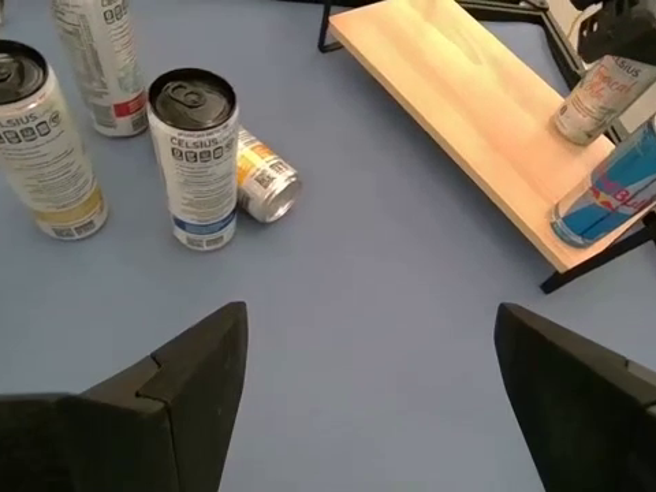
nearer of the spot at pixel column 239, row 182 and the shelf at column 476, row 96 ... spot at pixel column 239, row 182
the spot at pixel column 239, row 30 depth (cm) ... 54.6
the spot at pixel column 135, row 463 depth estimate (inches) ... 2.2
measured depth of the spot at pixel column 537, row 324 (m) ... 0.090
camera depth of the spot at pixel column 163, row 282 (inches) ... 14.8
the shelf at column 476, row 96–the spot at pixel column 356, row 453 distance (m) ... 0.402
